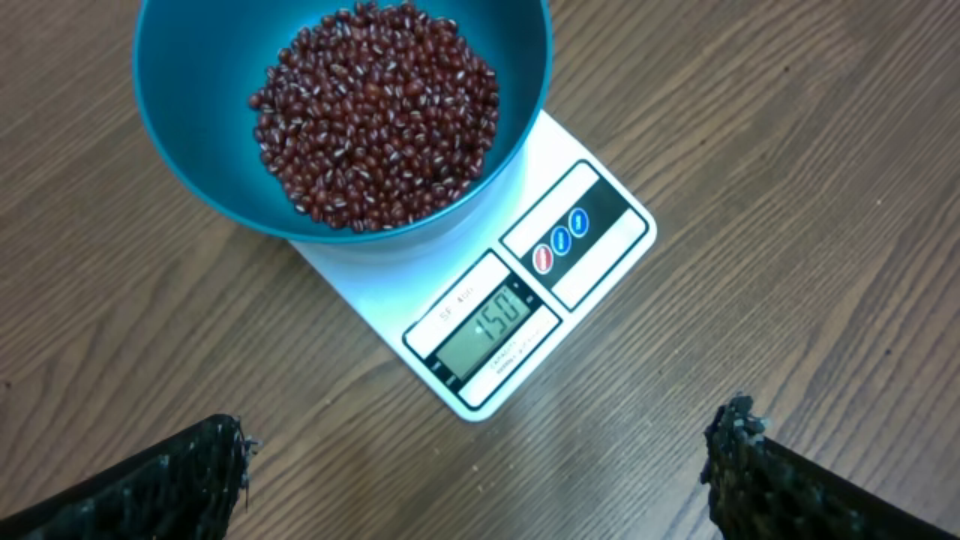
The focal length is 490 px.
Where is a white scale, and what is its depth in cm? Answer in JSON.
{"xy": [477, 287], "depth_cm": 25.9}
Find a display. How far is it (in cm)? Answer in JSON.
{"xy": [501, 314], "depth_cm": 25.9}
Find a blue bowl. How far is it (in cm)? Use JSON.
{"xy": [207, 42], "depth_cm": 22.5}
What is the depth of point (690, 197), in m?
0.291
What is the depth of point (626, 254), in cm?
26.9
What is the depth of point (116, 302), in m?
0.276
